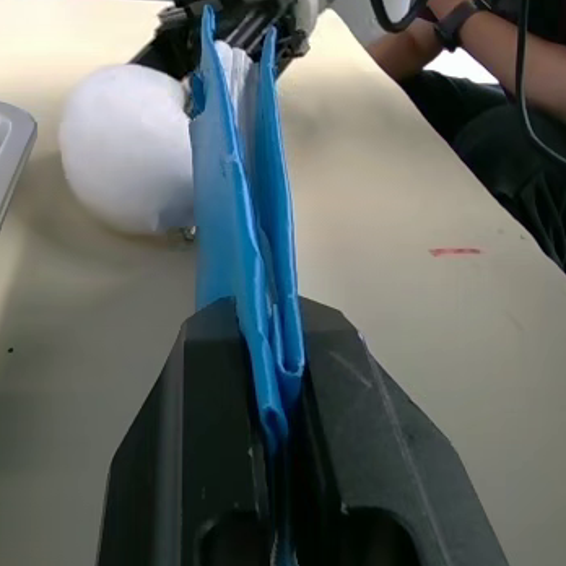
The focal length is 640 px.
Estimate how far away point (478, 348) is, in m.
0.198
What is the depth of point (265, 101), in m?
0.125
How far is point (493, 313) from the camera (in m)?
0.214
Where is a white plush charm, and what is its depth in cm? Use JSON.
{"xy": [126, 155], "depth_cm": 23.1}
